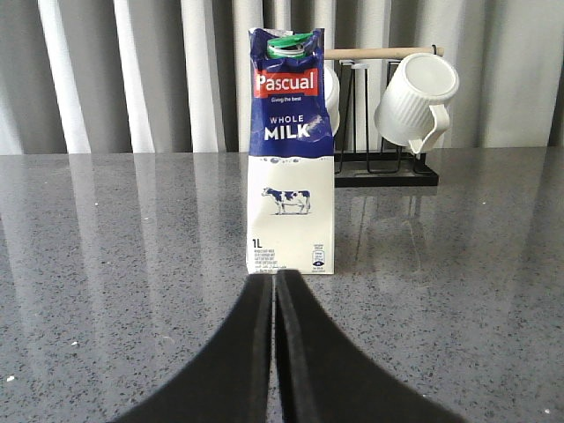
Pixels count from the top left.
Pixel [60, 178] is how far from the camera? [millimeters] 642 millimeters
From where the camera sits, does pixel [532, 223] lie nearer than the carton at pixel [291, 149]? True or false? False
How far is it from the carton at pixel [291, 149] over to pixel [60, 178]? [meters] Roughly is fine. 0.46 meters
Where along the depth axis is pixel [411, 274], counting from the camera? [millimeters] 369 millimeters
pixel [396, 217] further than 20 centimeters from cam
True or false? True
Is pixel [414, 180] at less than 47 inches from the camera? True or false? True
